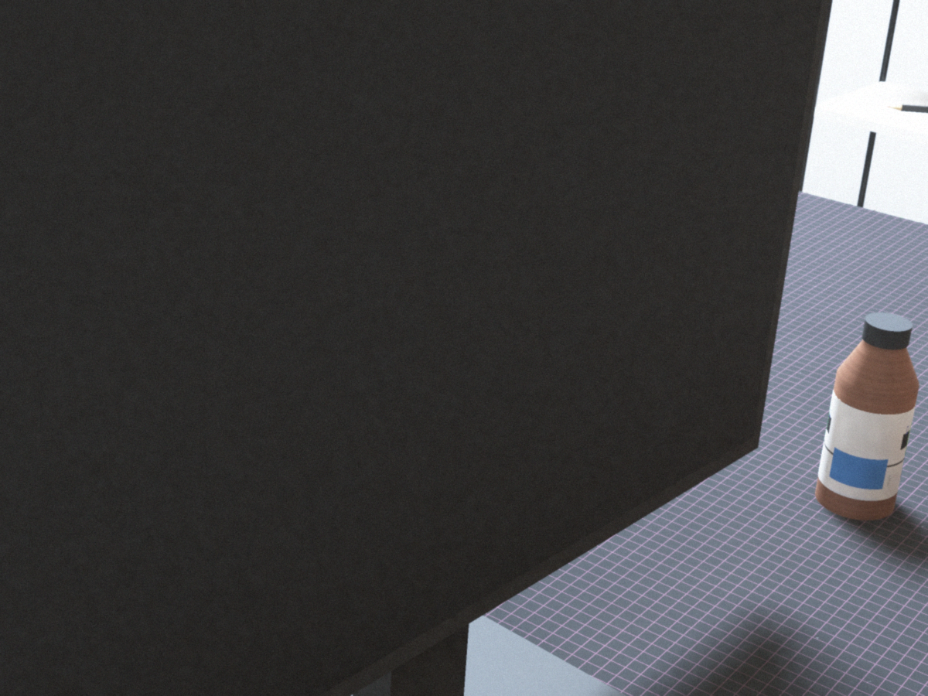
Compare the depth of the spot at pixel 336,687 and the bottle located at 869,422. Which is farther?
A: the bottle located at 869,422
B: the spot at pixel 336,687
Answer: A
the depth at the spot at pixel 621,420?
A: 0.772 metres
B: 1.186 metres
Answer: A
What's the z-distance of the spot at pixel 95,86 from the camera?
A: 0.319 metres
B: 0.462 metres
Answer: B
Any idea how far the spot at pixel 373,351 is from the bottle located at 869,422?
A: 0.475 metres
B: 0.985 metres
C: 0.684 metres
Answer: A
